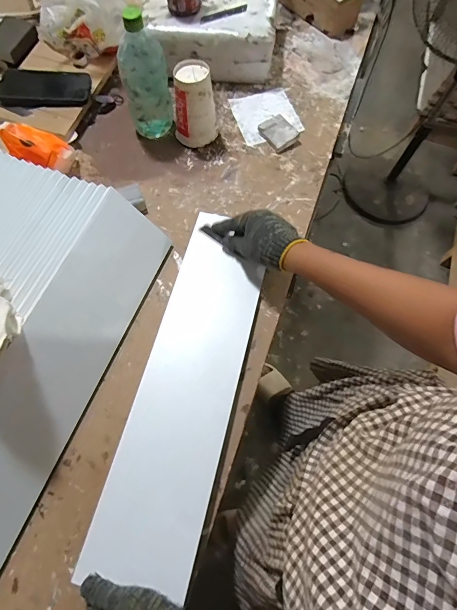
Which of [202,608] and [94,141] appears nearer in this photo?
[94,141]

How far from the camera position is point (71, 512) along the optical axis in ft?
1.57

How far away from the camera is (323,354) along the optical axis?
55.37 inches

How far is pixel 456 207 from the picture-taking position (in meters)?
1.59

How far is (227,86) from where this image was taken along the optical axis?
773 mm

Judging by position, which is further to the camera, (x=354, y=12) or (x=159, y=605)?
(x=354, y=12)

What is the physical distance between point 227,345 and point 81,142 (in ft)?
1.66

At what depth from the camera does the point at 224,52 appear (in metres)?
0.72

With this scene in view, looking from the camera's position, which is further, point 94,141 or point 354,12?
point 354,12

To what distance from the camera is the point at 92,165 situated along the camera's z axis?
2.295 feet

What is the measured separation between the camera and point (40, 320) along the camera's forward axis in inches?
18.82

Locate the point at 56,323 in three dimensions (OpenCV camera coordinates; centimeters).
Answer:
(-23.5, 2.5, 49.2)

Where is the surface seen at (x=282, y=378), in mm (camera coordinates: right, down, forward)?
(189, 259, 1307)

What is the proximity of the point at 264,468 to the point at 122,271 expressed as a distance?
3.156 feet

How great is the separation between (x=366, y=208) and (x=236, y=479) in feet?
3.88

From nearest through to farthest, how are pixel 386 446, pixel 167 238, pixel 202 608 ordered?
pixel 386 446, pixel 167 238, pixel 202 608

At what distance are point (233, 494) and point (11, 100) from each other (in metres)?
1.22

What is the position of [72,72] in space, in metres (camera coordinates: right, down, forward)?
(-0.316, -0.471, 0.736)

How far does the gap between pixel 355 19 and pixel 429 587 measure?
104.0 cm

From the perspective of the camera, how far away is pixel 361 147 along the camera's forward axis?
173.7cm

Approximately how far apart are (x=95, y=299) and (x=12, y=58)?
0.60 metres

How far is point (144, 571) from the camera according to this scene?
436 mm

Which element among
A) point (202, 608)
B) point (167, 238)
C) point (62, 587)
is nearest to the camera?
point (62, 587)
